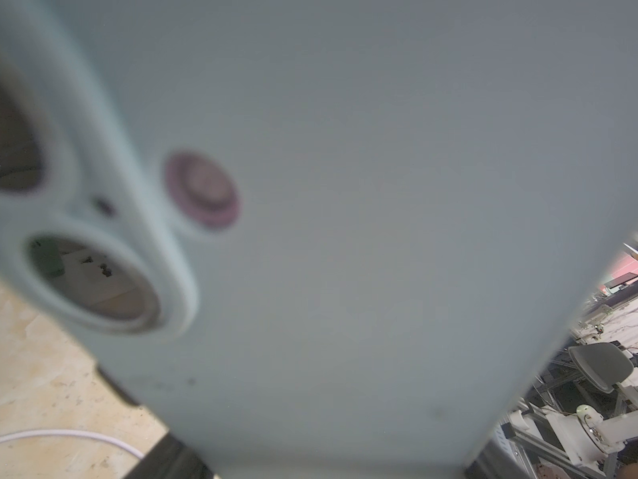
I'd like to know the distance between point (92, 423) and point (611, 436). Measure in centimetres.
approximately 118.1 centimetres
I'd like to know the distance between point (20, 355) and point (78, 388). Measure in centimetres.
approximately 5.8 centimetres
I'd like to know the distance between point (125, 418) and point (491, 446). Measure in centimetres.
approximately 32.2 centimetres
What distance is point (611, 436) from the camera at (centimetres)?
approximately 71.5 centimetres
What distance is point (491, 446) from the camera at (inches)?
approximately 3.0 inches
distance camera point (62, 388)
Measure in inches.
approximately 9.6 inches
